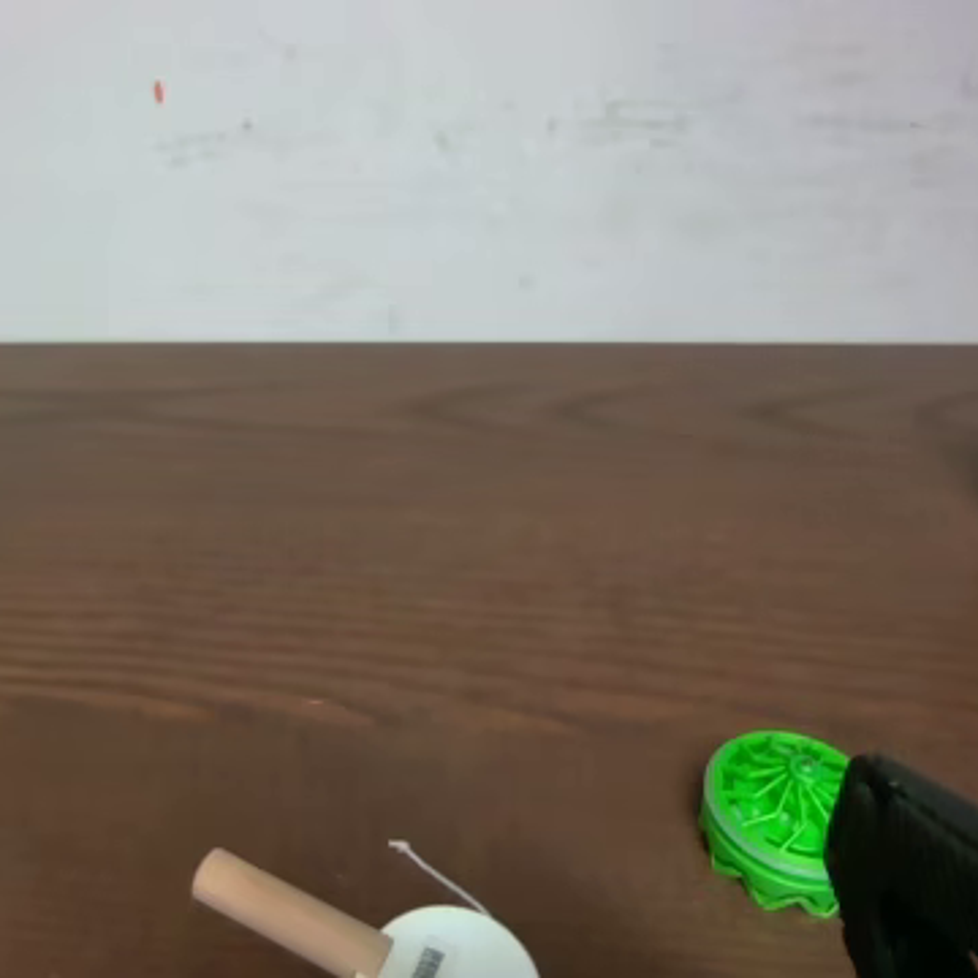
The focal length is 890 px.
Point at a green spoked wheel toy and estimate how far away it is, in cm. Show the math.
Location: (772, 778)
Edge pixels: (766, 908), (777, 732)
Size in pixels = √((777 − 766)² + (908 − 732)²) = 176 px
Physical size ≈ 5.2 cm
Depth = focal length × physical size ÷ size in pixels = 890 × 5.2 ÷ 176 = 26.3 cm
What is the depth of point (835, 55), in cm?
50.7
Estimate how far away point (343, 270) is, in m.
0.599
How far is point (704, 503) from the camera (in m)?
0.435
